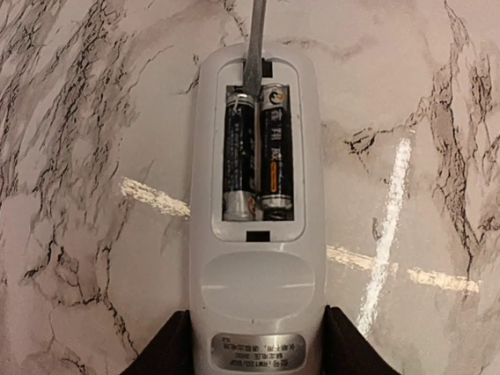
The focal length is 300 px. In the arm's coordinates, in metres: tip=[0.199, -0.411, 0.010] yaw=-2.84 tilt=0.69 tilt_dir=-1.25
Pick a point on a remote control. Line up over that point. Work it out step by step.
Remote control: at (257, 278)
Spot straight below the gripper: (256, 324)
Offset right in the image ≈ 0.000 m
Offset up in the image ≈ 0.018 m
Image right, in the arm's axes = (cos(yaw), sin(yaw)) = (cos(-2.84), sin(-2.84)) = (-0.955, -0.297)
Image up, in the arm's axes = (-sin(yaw), cos(yaw)) = (0.297, -0.955)
Move = offset right · image right + offset up · image up = 0.000 · (-0.955, -0.297) + 0.018 · (0.297, -0.955) = (0.005, -0.017) m
Target = tip + move = (0.199, -0.411) + (0.005, -0.017) = (0.204, -0.428) m
Distance to move = √(0.005² + (-0.017)²) = 0.018 m
Lined up already (within 0.02 m)? 0.018 < 0.02, so yes
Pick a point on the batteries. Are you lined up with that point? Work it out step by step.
Batteries: at (275, 150)
Spot straight below the gripper: (256, 324)
Offset right in the image ≈ 0.007 m
Offset up in the image ≈ 0.055 m
Image right, in the arm's axes = (cos(yaw), sin(yaw)) = (cos(-2.84), sin(-2.84)) = (-0.955, -0.297)
Image up, in the arm's axes = (-sin(yaw), cos(yaw)) = (0.297, -0.955)
Move = offset right · image right + offset up · image up = 0.007 · (-0.955, -0.297) + 0.055 · (0.297, -0.955) = (0.010, -0.055) m
Target = tip + move = (0.199, -0.411) + (0.010, -0.055) = (0.209, -0.466) m
Distance to move = √(0.010² + (-0.055)²) = 0.056 m
Lined up (within 0.02 m)? 0.056 ≥ 0.02, so no
